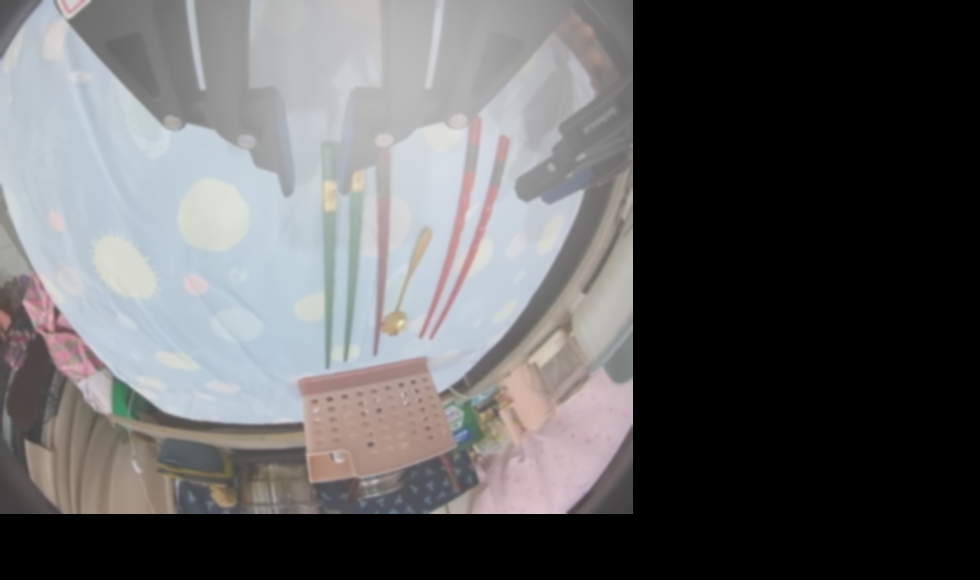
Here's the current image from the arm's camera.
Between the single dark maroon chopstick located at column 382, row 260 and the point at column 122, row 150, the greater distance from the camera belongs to the single dark maroon chopstick located at column 382, row 260.
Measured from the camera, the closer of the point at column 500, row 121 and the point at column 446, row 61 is the point at column 446, row 61.
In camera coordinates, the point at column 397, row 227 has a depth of 16.1 centimeters.
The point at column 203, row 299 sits 17.4 centimeters from the camera.
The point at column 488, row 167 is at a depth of 14.0 centimeters.
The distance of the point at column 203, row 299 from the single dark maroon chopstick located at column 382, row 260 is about 13.9 centimeters.
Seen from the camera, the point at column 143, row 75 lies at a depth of 4.3 centimeters.
